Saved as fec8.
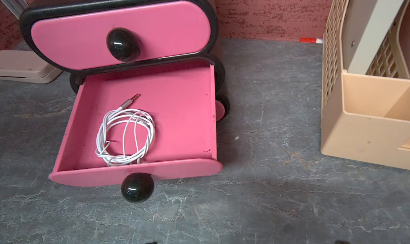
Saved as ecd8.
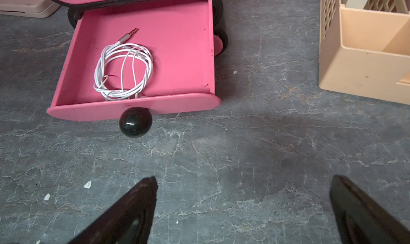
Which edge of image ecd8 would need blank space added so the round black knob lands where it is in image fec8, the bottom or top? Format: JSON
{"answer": "top"}

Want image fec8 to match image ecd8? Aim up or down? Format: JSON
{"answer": "down"}

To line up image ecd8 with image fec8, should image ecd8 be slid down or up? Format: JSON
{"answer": "down"}

